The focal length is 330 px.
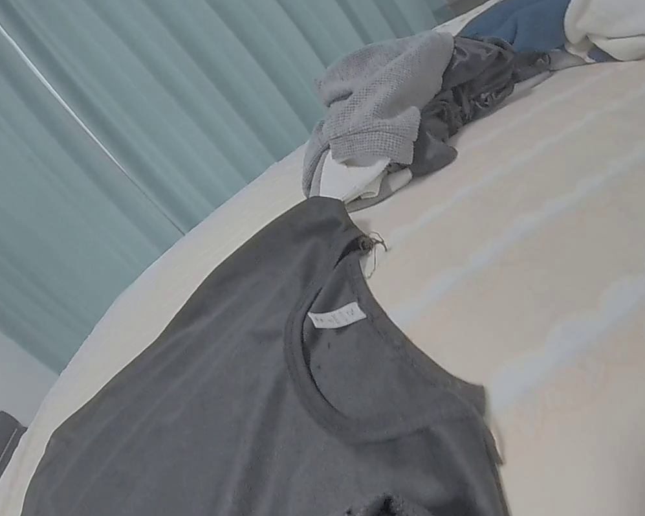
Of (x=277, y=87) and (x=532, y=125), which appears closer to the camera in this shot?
(x=532, y=125)

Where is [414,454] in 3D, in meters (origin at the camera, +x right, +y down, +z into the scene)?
(0.034, 0.070, 0.105)

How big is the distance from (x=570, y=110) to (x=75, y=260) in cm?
218.8

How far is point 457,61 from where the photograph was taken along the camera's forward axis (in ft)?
1.124

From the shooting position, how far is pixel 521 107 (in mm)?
329

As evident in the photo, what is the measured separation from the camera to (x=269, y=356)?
21.6 cm

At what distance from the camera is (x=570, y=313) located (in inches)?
4.60

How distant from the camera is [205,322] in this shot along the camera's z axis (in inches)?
12.82

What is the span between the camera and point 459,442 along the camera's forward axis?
97mm

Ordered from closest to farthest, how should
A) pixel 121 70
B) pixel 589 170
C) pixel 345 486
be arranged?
pixel 345 486, pixel 589 170, pixel 121 70

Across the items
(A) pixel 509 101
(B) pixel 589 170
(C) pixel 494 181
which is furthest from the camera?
(A) pixel 509 101

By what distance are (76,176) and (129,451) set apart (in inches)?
69.59

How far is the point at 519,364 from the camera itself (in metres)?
0.114

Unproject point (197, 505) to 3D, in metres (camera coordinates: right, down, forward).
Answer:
(-0.073, 0.132, 0.147)

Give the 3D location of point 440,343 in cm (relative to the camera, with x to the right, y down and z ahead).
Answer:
(5.6, 3.9, 14.9)

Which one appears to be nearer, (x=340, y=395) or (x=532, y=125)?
(x=340, y=395)

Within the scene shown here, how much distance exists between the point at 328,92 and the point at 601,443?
1.302ft

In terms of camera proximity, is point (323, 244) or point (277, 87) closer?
point (323, 244)

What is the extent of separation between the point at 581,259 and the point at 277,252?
24.1 cm

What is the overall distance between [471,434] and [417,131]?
27.5 centimetres

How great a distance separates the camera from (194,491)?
0.155 metres

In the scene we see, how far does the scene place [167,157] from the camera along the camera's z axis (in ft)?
4.955

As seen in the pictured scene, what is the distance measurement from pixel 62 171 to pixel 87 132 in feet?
0.842
